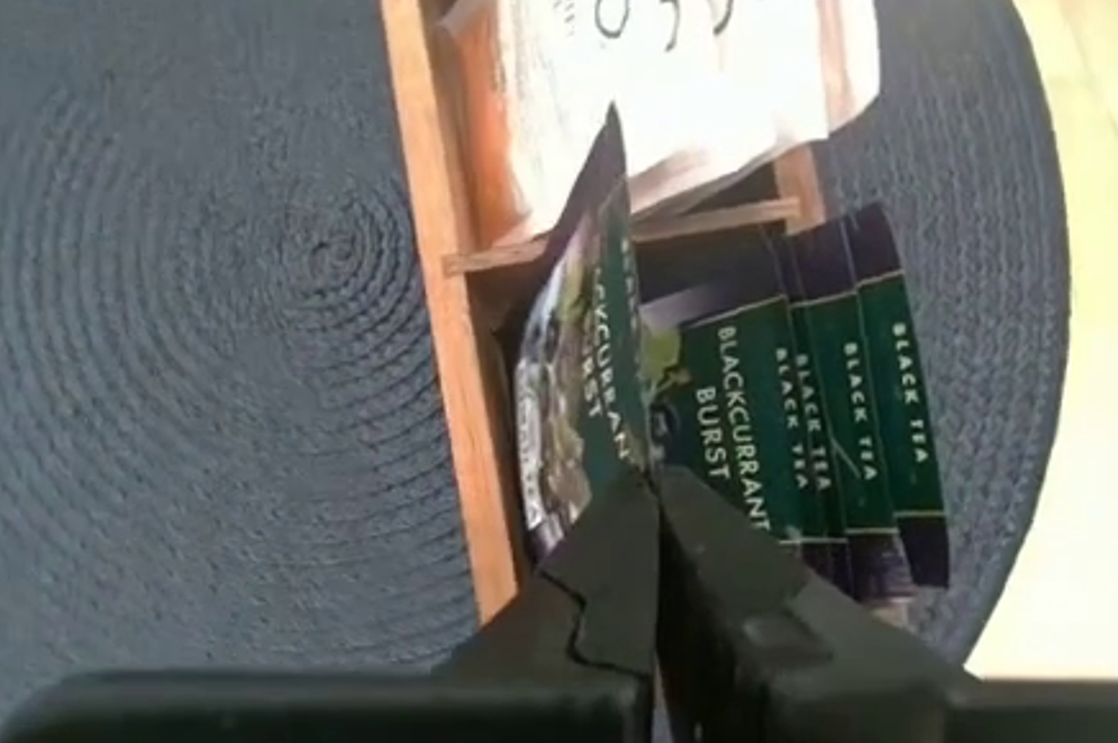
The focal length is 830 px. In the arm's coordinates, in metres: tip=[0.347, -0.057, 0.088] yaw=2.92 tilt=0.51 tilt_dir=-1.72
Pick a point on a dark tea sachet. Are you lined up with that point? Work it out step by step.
Dark tea sachet: at (816, 249)
Where the gripper would land: (636, 519)
Gap right in the picture ≈ 0.029 m
Gap up in the picture ≈ 0.047 m
Picture right, in the arm's axes = (cos(yaw), sin(yaw)) = (cos(2.92), sin(2.92)) = (-0.976, 0.220)
Picture up, in the arm's axes = (-sin(yaw), cos(yaw)) = (-0.220, -0.976)
Move = gap right · picture right + gap up · picture up = 0.029 · (-0.976, 0.220) + 0.047 · (-0.220, -0.976) = (-0.039, -0.039) m
New position = tip + move = (0.347, -0.057) + (-0.039, -0.039) = (0.308, -0.096) m
Distance to move = √((-0.039)² + (-0.039)²) = 0.055 m
Lined up (within 0.02 m)? 0.055 ≥ 0.02, so no
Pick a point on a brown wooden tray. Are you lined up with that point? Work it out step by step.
Brown wooden tray: at (498, 272)
Where the gripper would land: (636, 519)
Gap right in the picture ≈ -0.027 m
Gap up in the picture ≈ 0.049 m
Picture right, in the arm's axes = (cos(yaw), sin(yaw)) = (cos(2.92), sin(2.92)) = (-0.976, 0.220)
Picture up, in the arm's axes = (-sin(yaw), cos(yaw)) = (-0.220, -0.976)
Move = gap right · picture right + gap up · picture up = -0.027 · (-0.976, 0.220) + 0.049 · (-0.220, -0.976) = (0.016, -0.054) m
New position = tip + move = (0.347, -0.057) + (0.016, -0.054) = (0.363, -0.111) m
Distance to move = √(0.016² + (-0.054)²) = 0.056 m
Lined up (within 0.02 m)? 0.056 ≥ 0.02, so no
